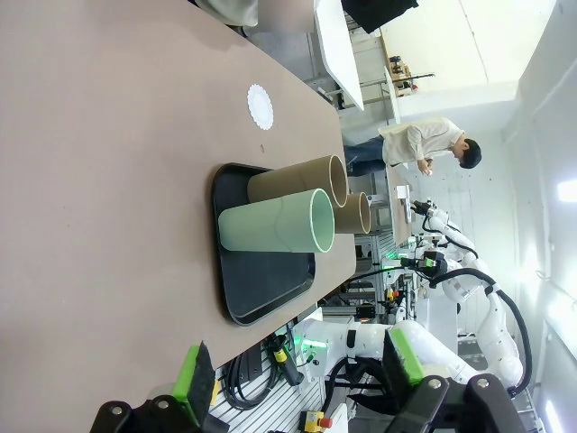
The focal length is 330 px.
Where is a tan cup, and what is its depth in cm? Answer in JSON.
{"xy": [323, 173], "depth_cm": 48.6}
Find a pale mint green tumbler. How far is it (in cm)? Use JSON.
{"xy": [295, 223], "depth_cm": 40.8}
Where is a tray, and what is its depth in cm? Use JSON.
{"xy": [259, 281], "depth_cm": 57.2}
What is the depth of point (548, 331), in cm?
250.7
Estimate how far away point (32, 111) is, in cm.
23.5
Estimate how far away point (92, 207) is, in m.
0.300
